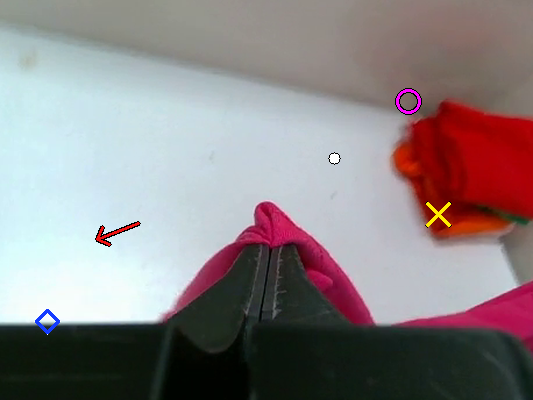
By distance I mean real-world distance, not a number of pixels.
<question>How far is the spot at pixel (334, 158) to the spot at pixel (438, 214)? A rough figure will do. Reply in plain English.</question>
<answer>Straight line: 21 cm.</answer>
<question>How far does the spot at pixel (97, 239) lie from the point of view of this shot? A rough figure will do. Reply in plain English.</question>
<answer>Estimated at 53 cm.</answer>
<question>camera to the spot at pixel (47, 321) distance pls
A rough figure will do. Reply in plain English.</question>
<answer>It's roughly 47 cm from the lens.</answer>
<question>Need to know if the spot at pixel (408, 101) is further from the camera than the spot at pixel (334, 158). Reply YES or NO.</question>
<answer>YES.</answer>
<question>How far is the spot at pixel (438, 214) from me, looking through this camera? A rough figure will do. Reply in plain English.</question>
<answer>It's 79 cm away.</answer>
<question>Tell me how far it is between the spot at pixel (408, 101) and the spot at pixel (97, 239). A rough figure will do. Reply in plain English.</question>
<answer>That's roughly 66 cm.</answer>
